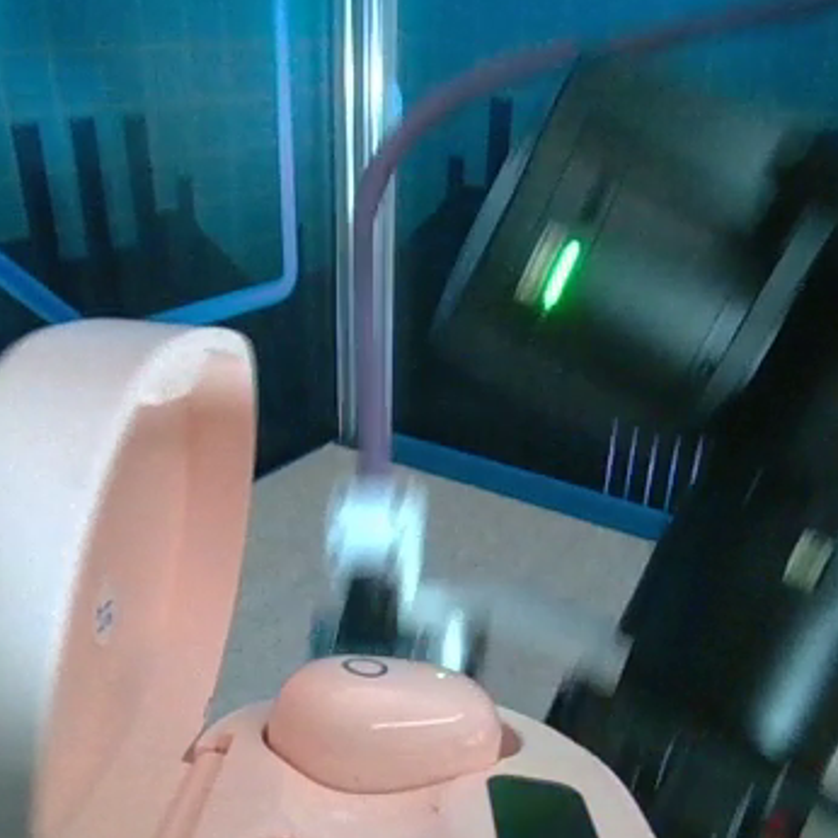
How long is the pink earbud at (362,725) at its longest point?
0.8 inches
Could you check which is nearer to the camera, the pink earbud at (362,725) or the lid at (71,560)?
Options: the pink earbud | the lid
the lid
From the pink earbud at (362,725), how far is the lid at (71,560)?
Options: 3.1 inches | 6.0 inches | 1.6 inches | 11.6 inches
1.6 inches
